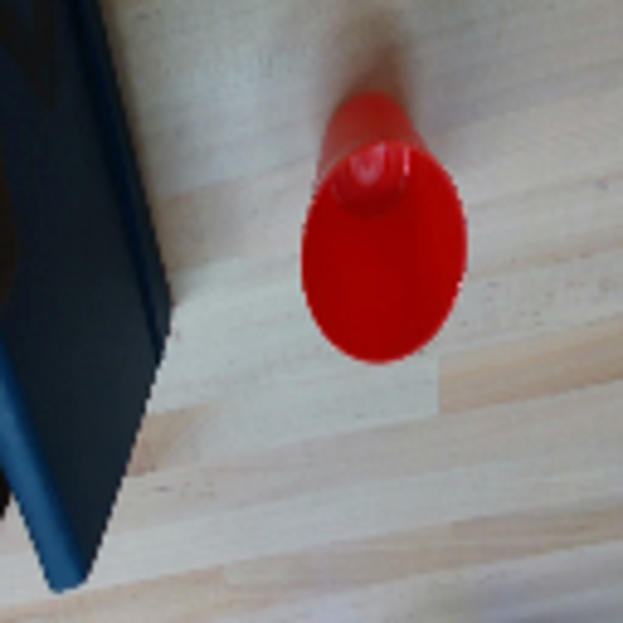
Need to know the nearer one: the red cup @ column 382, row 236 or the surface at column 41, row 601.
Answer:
the red cup @ column 382, row 236
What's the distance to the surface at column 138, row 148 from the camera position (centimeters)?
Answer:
31.1 cm
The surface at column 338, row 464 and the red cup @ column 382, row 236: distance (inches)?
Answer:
5.3 in
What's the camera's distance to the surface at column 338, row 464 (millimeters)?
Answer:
391 mm
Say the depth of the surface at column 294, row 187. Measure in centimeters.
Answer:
32.4 cm
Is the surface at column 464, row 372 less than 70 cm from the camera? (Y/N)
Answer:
Y
